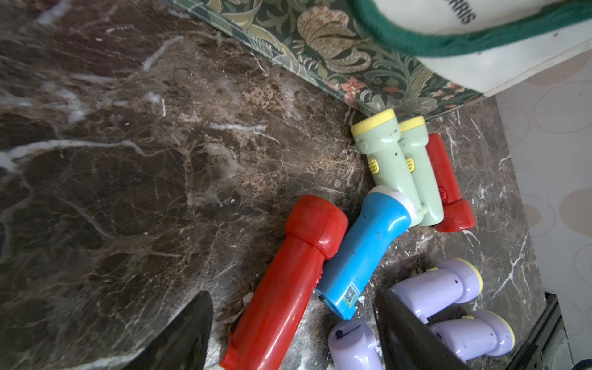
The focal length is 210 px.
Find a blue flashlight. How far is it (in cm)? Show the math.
Pixel: (383, 221)
Endpoints: (328, 305), (399, 192)
Size in the image = sqrt((399 - 328)^2 + (305 - 192)^2) = 133 px
Real size: about 11.4 cm
Distance from the camera = focal length * real size / size in the image = 210 * 11.4 / 133 = 18.0 cm
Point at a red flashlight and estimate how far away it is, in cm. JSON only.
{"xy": [260, 341], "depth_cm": 12.8}
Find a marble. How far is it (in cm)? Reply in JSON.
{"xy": [167, 143], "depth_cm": 14.7}
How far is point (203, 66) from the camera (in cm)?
16.8
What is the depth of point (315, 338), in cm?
18.0
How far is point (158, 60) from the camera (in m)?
0.153
